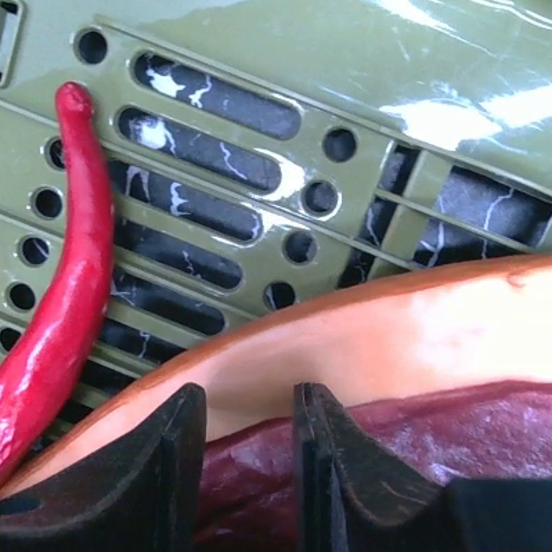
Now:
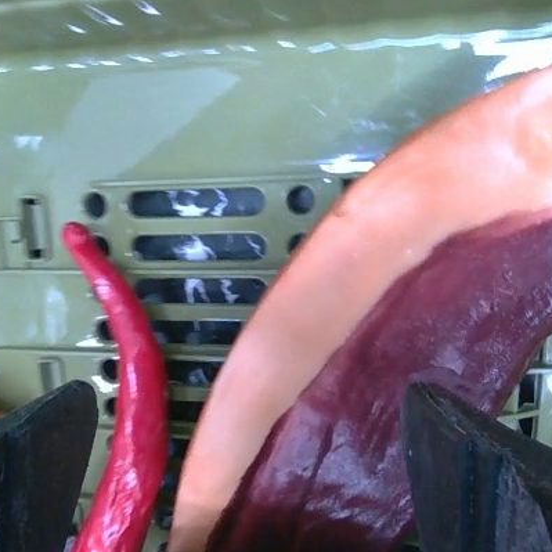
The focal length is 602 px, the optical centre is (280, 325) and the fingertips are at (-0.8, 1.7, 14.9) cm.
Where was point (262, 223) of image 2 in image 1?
[285, 152]
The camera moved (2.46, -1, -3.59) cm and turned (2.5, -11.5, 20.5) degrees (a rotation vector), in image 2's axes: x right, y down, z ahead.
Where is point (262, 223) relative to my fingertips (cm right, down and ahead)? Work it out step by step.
In image 1: (285, 152)
Lens distortion: small
Corrected for the turn = (285, 152) rotated by (-2.5, 11.5, -20.5) degrees = (347, 166)
Parallax in x = 347 - 262 = 85 px
Pixels from centre = 347 - 280 = 67 px
Depth = (focal length * move right - pixels from centre * move ahead) / parallax = (602 * 2.46 - 67 * (-3.59)) / 85 = (1480.92 - (-240.53)) / 85 = 1721.45 / 85 = 20.3 cm
Right of the camera = (x - centre x) * depth / focal length = (262 - 280) * 20.3 / 602 = -0.6 cm
Down from the camera = (y - centre y) * depth / focal length = (223 - 325) * 20.3 / 602 = -3.4 cm
Offset = (right, down, depth) - fingertips = (-0.6, -3.4, 20.3) - (-0.8, 1.7, 14.9) = (0.2, -5.1, 5.4) cm
Between the fingers? no
